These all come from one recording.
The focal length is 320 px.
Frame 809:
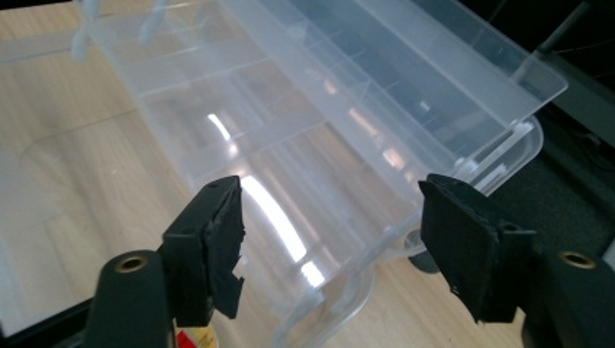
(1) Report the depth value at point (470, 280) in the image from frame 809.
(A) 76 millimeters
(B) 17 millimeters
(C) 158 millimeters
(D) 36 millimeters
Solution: A
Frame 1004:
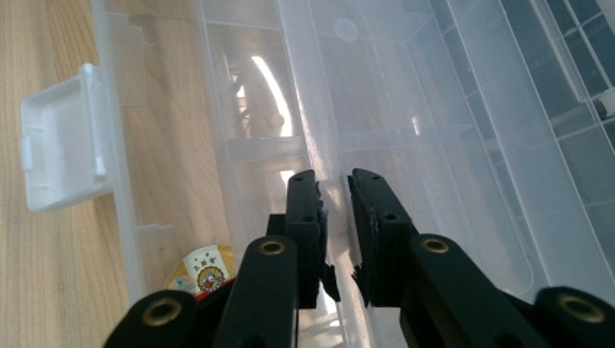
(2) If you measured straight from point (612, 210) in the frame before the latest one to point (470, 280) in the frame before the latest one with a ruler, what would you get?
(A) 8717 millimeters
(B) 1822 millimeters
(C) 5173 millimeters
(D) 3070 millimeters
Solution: B
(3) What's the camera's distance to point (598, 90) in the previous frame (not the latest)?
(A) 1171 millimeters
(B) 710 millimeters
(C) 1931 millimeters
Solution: A
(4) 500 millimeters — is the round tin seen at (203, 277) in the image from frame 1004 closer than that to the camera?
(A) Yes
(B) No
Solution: A
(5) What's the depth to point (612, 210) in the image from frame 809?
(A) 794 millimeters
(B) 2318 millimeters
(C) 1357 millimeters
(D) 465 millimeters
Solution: C
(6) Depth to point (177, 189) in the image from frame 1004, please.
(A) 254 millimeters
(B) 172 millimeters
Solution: A
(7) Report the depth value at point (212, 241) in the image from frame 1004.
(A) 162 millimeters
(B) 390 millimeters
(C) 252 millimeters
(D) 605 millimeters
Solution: C
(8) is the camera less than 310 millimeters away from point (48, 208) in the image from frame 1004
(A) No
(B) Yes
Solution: B
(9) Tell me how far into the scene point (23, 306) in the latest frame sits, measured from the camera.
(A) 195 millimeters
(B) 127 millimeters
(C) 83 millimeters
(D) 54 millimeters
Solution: A
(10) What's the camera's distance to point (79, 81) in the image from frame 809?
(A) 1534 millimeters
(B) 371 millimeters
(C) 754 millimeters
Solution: B
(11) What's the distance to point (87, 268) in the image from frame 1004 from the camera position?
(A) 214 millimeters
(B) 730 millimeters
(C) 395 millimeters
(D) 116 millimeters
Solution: A
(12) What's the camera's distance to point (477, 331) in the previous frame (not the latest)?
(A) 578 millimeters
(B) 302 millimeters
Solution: B
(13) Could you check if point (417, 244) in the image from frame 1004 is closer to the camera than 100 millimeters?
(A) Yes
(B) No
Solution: A
